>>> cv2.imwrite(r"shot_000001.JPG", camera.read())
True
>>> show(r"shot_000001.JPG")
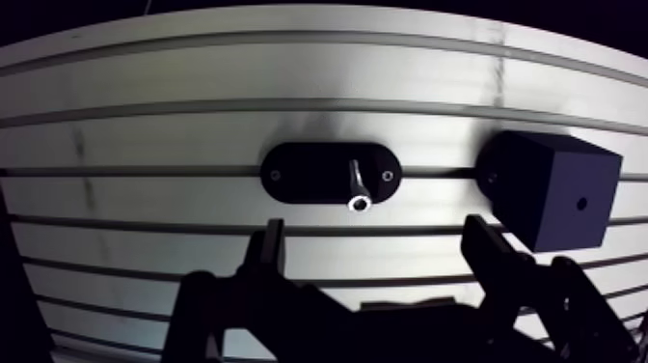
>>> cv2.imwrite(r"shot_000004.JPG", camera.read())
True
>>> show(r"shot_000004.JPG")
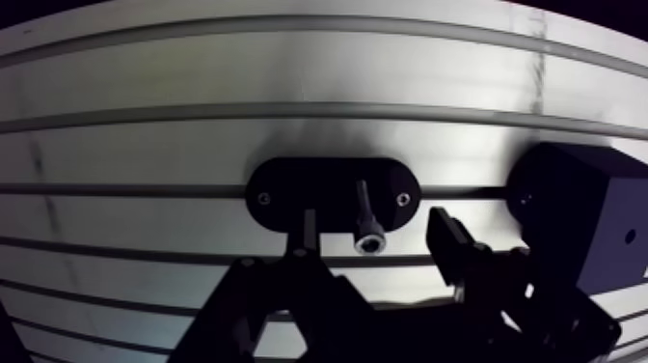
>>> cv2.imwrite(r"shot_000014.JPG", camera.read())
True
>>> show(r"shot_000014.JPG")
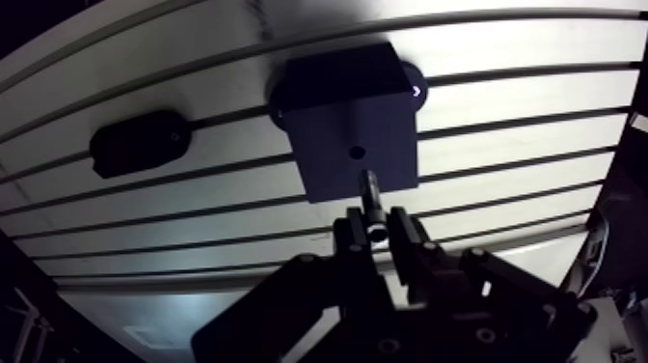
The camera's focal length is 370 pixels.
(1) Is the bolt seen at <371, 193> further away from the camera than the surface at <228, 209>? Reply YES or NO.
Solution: NO
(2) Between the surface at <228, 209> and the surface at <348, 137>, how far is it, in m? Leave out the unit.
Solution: 0.191
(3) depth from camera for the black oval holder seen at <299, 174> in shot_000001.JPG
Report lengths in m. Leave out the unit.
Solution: 0.261
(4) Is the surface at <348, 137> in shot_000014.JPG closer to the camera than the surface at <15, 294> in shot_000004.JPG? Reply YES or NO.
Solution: YES
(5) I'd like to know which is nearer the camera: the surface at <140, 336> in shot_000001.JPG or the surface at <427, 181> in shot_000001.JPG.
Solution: surface at <427, 181> in shot_000001.JPG
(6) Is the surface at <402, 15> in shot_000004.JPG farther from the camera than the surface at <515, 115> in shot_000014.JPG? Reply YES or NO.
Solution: NO
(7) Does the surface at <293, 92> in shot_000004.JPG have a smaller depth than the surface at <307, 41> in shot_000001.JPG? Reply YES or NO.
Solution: YES
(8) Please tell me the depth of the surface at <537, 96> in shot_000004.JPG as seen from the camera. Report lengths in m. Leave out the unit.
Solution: 0.200
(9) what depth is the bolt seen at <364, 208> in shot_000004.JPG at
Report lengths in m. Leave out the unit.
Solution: 0.188
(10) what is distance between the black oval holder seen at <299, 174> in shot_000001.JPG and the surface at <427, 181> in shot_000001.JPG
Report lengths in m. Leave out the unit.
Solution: 0.102
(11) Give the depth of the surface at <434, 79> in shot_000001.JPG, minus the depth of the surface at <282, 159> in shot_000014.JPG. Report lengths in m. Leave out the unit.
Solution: -0.063
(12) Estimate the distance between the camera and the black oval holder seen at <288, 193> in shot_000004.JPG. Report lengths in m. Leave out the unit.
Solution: 0.213
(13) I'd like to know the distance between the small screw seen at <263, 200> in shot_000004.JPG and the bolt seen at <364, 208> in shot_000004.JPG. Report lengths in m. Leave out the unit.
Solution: 0.060
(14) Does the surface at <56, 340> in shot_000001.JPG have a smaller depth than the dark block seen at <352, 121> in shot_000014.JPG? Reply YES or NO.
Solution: NO
